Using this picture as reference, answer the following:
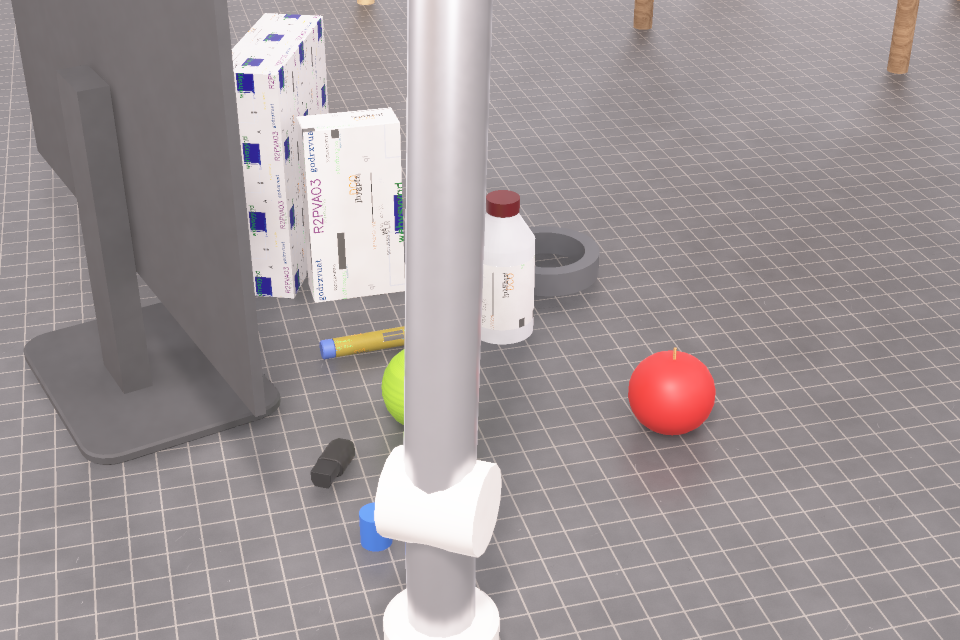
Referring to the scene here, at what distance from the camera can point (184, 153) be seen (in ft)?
3.000

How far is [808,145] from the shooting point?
1643 mm

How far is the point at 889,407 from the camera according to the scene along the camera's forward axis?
3.789 ft

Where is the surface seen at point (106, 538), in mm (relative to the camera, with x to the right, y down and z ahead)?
(-276, 161, 1005)

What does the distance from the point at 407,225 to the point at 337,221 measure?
1.732ft

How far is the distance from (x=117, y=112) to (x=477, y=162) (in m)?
0.415

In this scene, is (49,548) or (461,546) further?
(49,548)

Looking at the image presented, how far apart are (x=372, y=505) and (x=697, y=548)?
0.786 ft

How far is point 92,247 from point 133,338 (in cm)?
8.3

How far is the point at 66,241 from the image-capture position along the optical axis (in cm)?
142.2

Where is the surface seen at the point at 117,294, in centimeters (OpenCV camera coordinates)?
(-29.5, -2.1, 111.0)

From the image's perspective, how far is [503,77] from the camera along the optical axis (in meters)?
1.845

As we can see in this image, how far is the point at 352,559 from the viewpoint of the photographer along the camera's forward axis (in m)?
0.985

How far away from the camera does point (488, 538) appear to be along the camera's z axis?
2.769ft

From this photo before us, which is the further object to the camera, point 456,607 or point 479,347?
point 456,607

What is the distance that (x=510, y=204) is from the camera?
119.0 cm

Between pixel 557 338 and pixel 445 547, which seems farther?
pixel 557 338
